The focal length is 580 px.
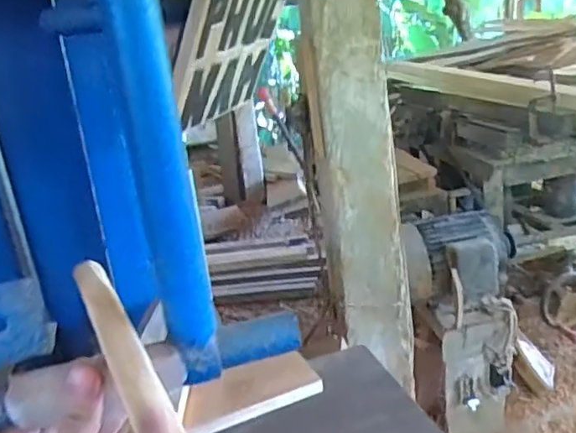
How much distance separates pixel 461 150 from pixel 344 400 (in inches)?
48.52

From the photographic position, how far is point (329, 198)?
1184mm

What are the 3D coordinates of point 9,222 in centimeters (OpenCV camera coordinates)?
(-37.3, 0.8, 79.9)

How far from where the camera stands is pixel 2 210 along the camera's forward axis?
31.44 inches

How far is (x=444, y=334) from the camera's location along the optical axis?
1.401 metres

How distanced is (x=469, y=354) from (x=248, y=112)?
1.763 metres

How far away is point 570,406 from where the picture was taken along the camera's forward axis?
5.221ft

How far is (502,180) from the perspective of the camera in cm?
162.0

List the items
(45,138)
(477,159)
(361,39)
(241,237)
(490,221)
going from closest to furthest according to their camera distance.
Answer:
(45,138)
(361,39)
(490,221)
(477,159)
(241,237)

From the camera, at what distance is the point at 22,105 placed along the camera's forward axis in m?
0.781

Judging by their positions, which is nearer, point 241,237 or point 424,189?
point 424,189

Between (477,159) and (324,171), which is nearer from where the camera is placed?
(324,171)

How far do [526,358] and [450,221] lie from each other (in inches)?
19.28

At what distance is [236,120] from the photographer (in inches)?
112.72

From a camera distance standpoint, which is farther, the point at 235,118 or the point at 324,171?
the point at 235,118

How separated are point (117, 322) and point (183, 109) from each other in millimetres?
220

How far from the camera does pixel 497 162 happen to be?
5.233 ft

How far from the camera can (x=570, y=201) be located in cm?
184.8

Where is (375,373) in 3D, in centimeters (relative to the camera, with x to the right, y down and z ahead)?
(10.3, 18.4, 69.0)

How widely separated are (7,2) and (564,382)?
1631 millimetres

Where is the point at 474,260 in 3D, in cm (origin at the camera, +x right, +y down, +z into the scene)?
(43.4, 10.2, 134.3)

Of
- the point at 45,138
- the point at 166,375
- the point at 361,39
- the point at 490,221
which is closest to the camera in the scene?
the point at 166,375

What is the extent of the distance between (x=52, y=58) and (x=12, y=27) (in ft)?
0.220
